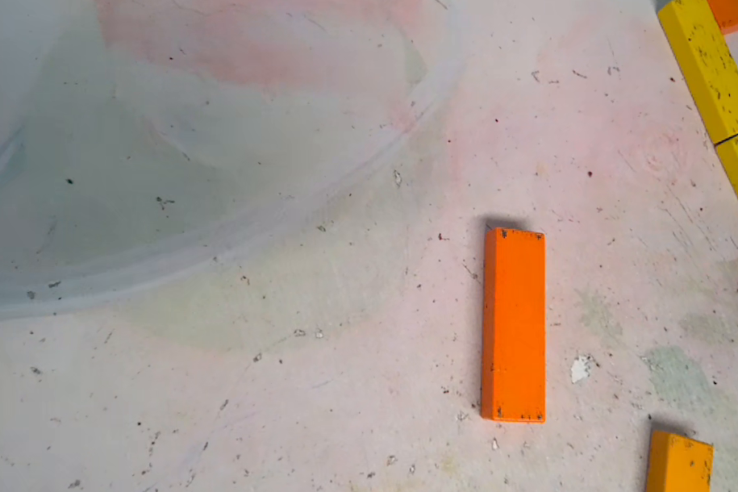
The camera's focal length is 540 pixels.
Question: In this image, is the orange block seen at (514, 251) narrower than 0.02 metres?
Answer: No

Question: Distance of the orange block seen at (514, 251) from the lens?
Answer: 0.276 metres

